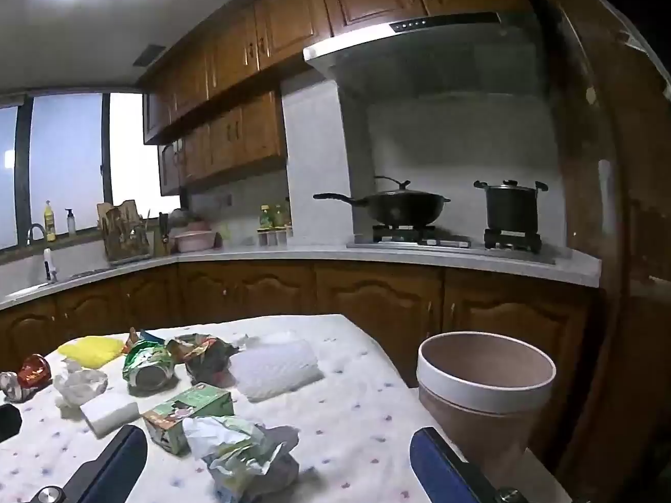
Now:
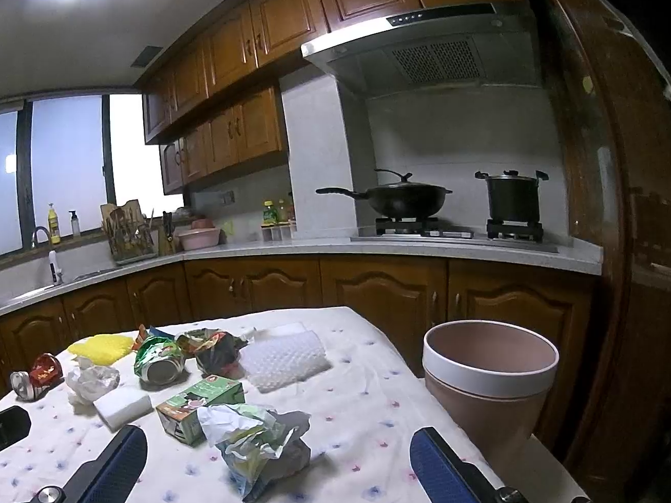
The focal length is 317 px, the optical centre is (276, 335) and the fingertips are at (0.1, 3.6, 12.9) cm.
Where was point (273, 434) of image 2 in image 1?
[260, 449]
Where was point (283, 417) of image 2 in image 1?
[271, 431]
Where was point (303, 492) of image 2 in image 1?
out of view
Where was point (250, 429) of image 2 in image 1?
[237, 444]
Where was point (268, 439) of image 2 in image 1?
[255, 454]
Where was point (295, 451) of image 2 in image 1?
[283, 467]
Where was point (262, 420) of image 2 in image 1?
[249, 434]
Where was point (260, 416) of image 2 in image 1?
[247, 430]
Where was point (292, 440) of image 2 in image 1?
[280, 456]
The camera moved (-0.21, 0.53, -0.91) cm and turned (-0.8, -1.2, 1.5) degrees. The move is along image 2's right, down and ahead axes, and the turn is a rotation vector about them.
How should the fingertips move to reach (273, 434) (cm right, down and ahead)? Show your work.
Match in image 1: (260, 449)
Lens distortion: too large to triangulate
Depth by eye ~ 21.1 cm
Right of the camera ~ -0.2 cm
Down from the camera ~ 6.9 cm
From the fingertips = (right, down, depth) - fingertips = (-0.2, 6.9, 21.1) - (0.1, 3.6, 12.9) = (-0.3, 3.3, 8.2) cm
Would the fingertips close on that exact spot? no
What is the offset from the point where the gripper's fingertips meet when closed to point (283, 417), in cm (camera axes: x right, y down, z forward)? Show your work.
Match in image 1: (271, 431)
Lens distortion: small
Corrected for the turn = (271, 431) rotated by (0.8, 1.2, -1.5) degrees = (280, 426)
Parallax in y = 426 - 417 = 9 px, too small to triangulate
Depth by eye ~ 22.2 cm
Right of the camera = (x - centre x) * depth / focal length = (283 - 276) * 22.2 / 317 = 0.5 cm
Down from the camera = (y - centre y) * depth / focal length = (417 - 335) * 22.2 / 317 = 5.7 cm
From the fingertips = (right, down, depth) - fingertips = (0.5, 5.7, 22.2) - (0.1, 3.6, 12.9) = (0.4, 2.1, 9.3) cm
Would the fingertips close on that exact spot? no
